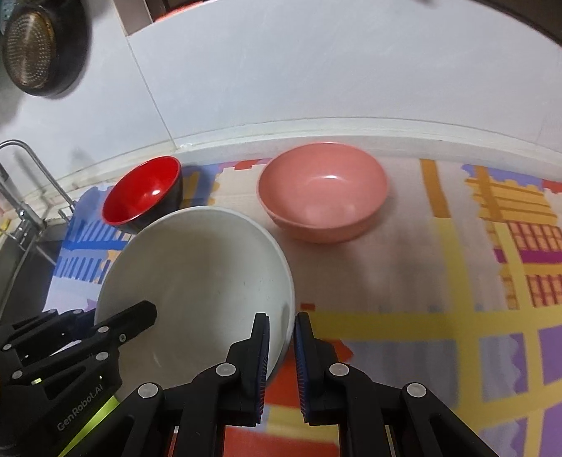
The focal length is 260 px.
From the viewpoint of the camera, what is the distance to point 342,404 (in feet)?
0.199

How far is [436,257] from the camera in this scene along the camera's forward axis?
21.4 centimetres

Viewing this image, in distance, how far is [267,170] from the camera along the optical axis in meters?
0.258

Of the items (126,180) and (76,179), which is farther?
(76,179)

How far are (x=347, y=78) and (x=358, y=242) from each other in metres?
0.187

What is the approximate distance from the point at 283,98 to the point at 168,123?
16.8 cm

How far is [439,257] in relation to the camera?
21.3 cm

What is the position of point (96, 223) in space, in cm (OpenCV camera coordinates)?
(-31.5, -1.6, 35.7)

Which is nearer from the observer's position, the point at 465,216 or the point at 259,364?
the point at 259,364

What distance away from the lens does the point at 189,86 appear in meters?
0.277

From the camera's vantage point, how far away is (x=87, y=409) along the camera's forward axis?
0.062 m

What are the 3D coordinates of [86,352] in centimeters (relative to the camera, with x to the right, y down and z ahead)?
(-9.8, 5.9, 8.9)

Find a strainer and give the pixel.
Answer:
[30, 55]

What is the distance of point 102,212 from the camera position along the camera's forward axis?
261 millimetres

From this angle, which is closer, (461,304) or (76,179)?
(461,304)

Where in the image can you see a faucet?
[14,196]

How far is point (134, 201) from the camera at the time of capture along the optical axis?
0.310 meters

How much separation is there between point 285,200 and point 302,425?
0.209 metres

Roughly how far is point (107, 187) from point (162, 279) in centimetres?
35.7
